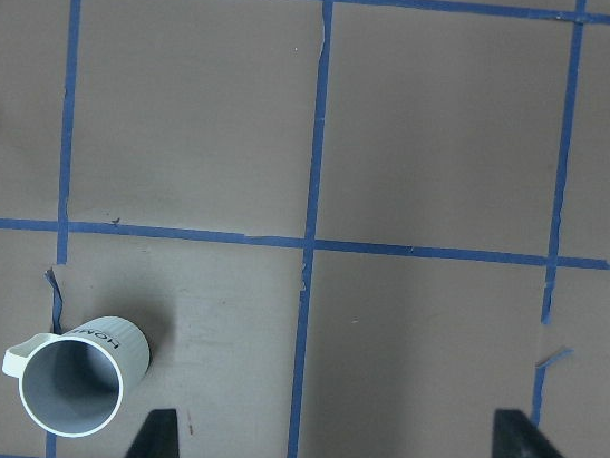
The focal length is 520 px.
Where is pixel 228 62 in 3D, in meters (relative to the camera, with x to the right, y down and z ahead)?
(-0.074, -0.160, 0.498)

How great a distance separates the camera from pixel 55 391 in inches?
17.74

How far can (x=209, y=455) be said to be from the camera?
0.512 m

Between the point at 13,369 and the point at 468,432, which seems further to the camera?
the point at 468,432

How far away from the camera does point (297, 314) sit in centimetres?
51.0

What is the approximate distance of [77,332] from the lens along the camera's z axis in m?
0.426

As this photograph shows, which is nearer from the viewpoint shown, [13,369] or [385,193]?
[13,369]

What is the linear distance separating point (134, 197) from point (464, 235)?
1.066 feet

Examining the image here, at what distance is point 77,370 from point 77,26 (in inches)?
13.06

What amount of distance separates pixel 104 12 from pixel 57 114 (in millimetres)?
107

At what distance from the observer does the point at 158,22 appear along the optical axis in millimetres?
494

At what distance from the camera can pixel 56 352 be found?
457 mm

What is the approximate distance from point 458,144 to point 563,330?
0.700 feet

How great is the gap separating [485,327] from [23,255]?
46.0 centimetres

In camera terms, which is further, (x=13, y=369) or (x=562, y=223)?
(x=562, y=223)

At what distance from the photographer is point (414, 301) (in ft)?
1.685

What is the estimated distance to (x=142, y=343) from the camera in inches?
19.09

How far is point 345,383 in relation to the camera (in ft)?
1.687

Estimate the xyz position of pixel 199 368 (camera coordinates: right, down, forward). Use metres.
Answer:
(-0.105, 0.138, 0.508)

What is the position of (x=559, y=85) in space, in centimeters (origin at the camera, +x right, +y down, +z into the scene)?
(24.7, -14.0, 51.1)

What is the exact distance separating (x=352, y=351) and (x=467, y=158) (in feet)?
0.724
